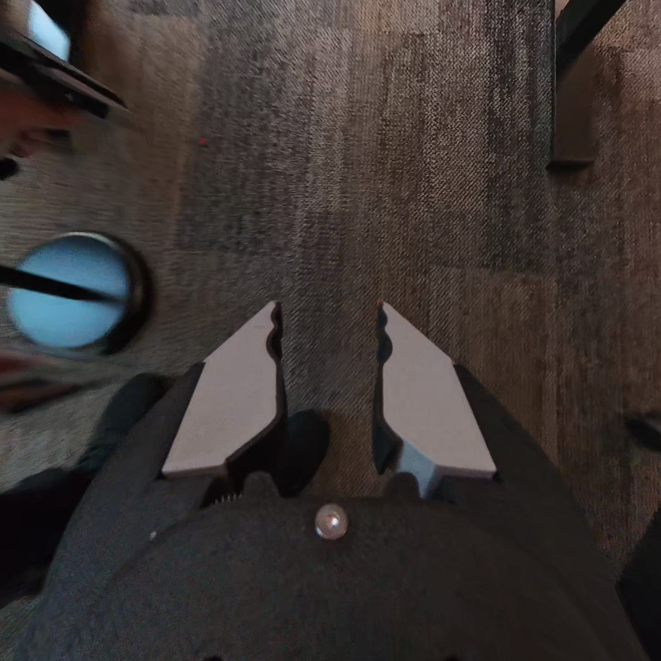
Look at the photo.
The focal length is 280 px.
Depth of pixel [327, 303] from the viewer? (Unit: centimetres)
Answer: 53.5 cm
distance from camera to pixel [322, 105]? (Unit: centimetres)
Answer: 57.2 cm
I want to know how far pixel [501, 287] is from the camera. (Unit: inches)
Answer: 21.3 in
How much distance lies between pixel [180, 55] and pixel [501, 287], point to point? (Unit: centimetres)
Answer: 81.1 cm
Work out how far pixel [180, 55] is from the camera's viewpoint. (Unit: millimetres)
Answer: 577 mm
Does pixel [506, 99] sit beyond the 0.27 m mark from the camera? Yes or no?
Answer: yes
